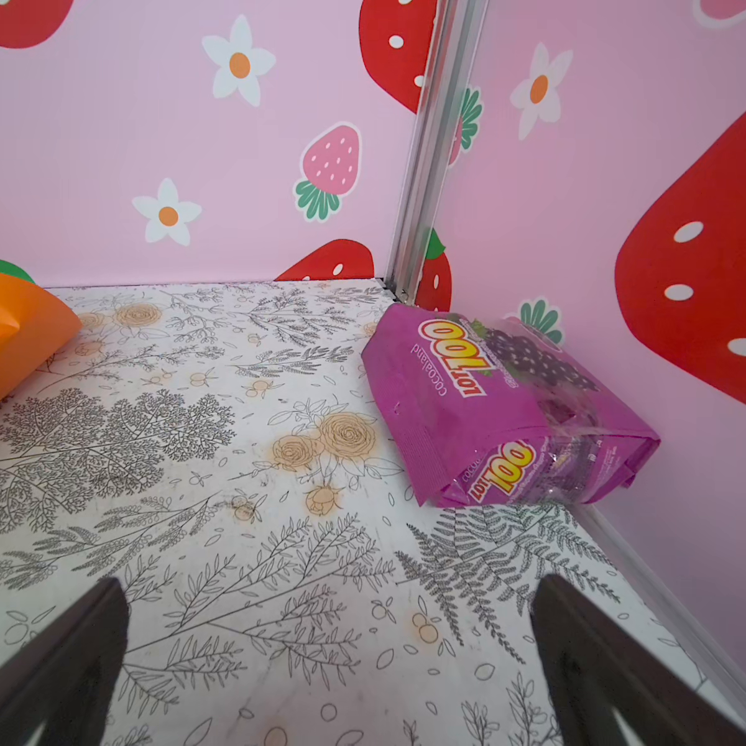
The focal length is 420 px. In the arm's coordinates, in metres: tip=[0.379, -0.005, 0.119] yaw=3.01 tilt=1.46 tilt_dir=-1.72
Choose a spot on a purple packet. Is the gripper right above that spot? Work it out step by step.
Purple packet: at (504, 413)
Spot straight below the gripper: below the image
Offset right in the image ≈ 0.103 m
Offset up in the image ≈ 0.127 m
Image right, in the arm's axes = (cos(yaw), sin(yaw)) = (cos(3.01), sin(3.01)) = (-0.991, 0.131)
Image up, in the arm's axes = (-sin(yaw), cos(yaw)) = (-0.131, -0.991)
Move = offset right × image right + offset up × image up = 0.103 × (-0.991, 0.131) + 0.127 × (-0.131, -0.991) = (-0.119, -0.112) m
Goal = tip + move = (0.379, -0.005) + (-0.119, -0.112) = (0.260, -0.117) m
Distance to move = √((-0.119)² + (-0.112)²) = 0.163 m
Lined up (within 0.02 m)? 0.163 ≥ 0.02, so no
